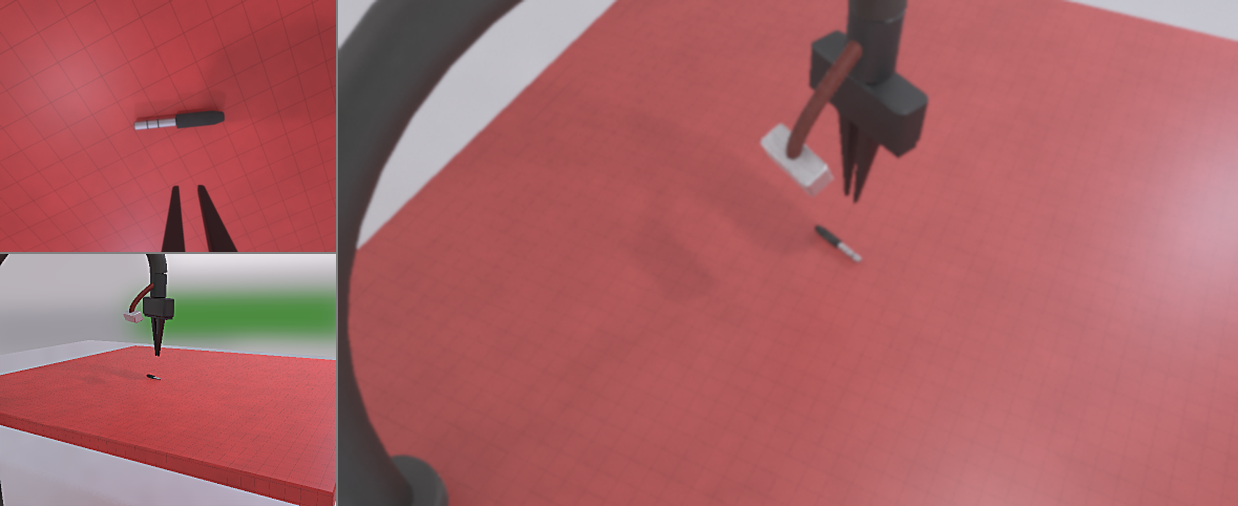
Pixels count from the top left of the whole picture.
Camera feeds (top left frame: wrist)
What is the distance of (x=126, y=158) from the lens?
0.191m

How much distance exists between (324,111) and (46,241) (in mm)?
249

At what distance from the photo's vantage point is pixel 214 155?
19.5cm

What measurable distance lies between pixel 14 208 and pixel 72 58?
13.2 cm

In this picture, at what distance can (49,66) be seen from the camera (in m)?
0.162

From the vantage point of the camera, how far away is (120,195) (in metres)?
0.203

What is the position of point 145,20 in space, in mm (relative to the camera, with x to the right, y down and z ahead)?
(-14, -66, 155)

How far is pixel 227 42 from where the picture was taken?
16.3cm

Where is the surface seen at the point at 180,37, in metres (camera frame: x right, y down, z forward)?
(0.008, -0.056, 0.160)

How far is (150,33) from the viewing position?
15.8 cm

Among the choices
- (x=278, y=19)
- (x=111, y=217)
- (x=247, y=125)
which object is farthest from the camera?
(x=111, y=217)

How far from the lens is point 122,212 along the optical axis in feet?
0.687

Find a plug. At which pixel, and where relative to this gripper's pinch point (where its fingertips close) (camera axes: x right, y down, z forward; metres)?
(183, 120), offset (0.000, -0.035, 0.046)

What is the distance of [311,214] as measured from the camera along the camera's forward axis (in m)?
0.224

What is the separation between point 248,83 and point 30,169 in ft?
0.565

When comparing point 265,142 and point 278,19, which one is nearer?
point 278,19

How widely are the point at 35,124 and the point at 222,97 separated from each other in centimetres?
13.3

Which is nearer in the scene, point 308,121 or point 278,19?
point 278,19
